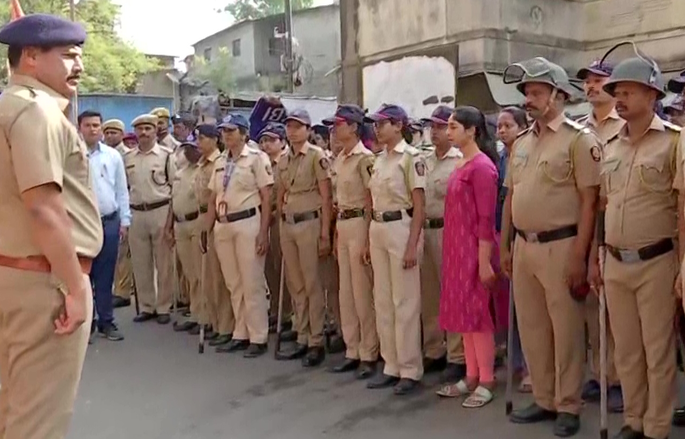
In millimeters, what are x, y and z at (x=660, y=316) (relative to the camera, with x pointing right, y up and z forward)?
(1495, -456, 3917)

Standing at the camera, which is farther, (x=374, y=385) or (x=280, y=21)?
(x=280, y=21)

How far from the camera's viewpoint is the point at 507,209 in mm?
4803

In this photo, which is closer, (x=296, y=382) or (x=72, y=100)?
(x=72, y=100)

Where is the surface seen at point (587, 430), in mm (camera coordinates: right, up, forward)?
(1321, -1141, 4494)

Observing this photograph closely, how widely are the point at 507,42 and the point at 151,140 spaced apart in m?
6.97

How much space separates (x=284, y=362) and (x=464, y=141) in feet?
7.57

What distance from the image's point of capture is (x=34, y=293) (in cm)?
273

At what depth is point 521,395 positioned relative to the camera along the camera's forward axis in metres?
5.21

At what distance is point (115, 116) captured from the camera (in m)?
16.8

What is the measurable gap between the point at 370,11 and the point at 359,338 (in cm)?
966

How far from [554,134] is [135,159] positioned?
4.64 m

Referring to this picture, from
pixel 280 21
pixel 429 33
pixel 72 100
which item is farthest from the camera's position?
pixel 280 21

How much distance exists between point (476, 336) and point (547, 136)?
1.37m

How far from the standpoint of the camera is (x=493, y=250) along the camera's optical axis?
502 centimetres

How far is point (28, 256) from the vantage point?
273cm

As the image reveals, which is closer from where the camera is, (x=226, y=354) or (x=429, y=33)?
(x=226, y=354)

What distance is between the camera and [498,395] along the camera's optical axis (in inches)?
203

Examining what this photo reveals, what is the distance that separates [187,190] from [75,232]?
15.1 ft

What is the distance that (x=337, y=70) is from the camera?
16.2m

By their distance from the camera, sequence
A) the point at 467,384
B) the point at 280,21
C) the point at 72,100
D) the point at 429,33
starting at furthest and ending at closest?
the point at 280,21, the point at 429,33, the point at 467,384, the point at 72,100

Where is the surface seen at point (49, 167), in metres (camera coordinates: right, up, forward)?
(-0.95, 0.17, 2.63)

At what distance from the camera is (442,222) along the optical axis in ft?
18.7
